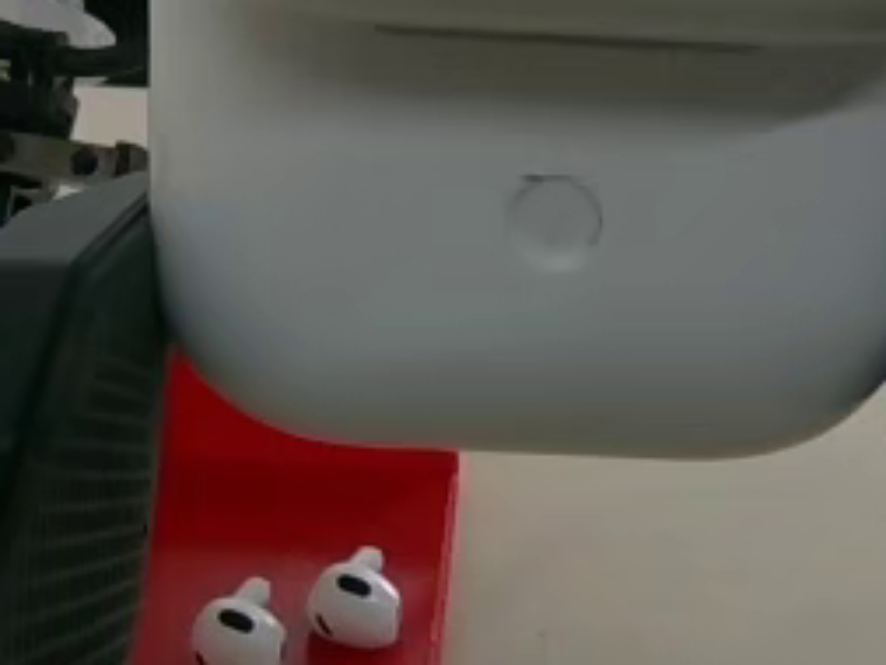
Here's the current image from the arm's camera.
What's the range from the camera to the earbud located at 355,603? A rough figure will do. Tell me briefly.

Roughly 26 cm from the viewpoint.

